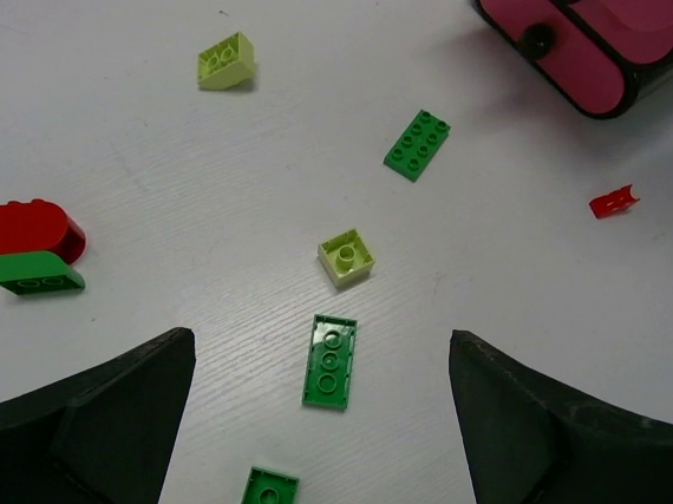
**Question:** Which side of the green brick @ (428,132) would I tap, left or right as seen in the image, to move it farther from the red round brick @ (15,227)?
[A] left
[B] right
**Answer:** [A] left

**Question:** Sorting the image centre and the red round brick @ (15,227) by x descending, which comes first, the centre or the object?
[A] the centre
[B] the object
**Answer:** [A] the centre

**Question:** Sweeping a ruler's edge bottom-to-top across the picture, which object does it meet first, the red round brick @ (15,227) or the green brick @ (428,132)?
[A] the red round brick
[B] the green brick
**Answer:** [A] the red round brick

